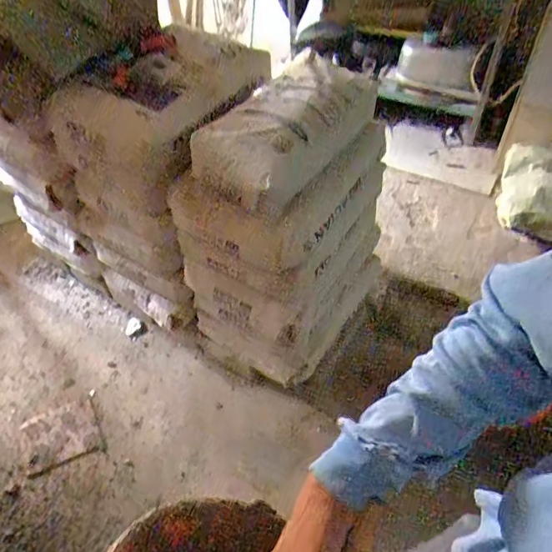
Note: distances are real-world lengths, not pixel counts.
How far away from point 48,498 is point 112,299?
70.8 cm

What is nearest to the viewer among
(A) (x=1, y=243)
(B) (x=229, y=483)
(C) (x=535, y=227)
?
(B) (x=229, y=483)

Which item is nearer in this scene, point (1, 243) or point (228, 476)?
point (228, 476)

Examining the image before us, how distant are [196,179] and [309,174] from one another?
0.306 meters

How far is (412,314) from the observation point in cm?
156.2

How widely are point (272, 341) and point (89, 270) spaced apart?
2.534 ft

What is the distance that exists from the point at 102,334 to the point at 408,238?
47.03 inches

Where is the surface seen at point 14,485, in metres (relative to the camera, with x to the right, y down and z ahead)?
(-0.758, 0.608, 1.355)

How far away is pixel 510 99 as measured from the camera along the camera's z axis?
2.096m

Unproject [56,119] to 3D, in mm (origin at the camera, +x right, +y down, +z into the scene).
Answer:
(-569, -405, 1211)

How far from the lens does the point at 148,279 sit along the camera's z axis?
1476mm

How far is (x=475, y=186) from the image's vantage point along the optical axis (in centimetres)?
193.7

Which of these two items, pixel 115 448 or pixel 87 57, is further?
pixel 115 448

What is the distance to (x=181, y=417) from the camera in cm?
145.2

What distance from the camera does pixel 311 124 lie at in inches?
45.77

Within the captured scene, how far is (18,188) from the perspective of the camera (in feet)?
5.201

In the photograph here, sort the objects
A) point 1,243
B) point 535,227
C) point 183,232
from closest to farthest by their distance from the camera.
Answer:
point 183,232 < point 535,227 < point 1,243

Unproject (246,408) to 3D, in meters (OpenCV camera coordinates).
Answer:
(-0.092, 0.409, 1.445)

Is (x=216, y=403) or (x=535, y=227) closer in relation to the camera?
(x=216, y=403)

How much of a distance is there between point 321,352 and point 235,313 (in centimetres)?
32.7

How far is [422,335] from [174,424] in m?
0.843

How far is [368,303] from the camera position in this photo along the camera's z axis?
152.1 centimetres

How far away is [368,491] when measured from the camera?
0.399 metres
